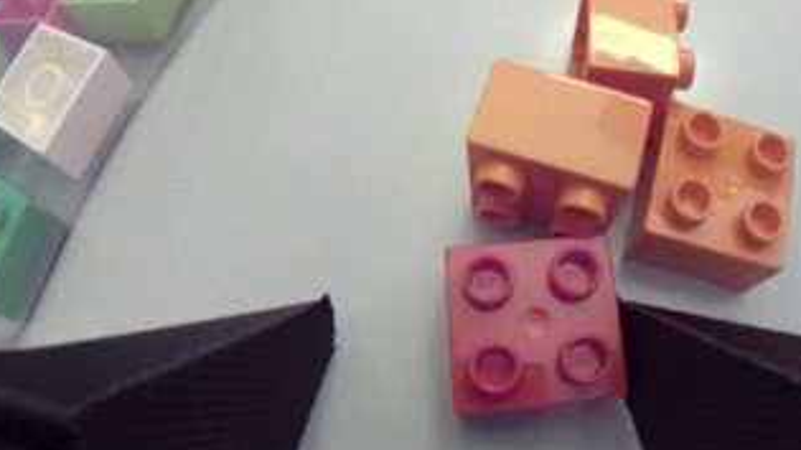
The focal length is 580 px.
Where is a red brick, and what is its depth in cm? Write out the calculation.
Location: (532, 326)
Edge pixels: (524, 242), (540, 407)
Size in pixels = √((540 − 524)² + (407 − 242)²) = 166 px
True size ≈ 3.0 cm
Distance = focal length × true size ÷ size in pixels = 580 × 3.0 ÷ 166 = 10.5 cm
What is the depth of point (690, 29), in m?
0.150
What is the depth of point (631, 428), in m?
0.109
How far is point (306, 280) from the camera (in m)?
0.124
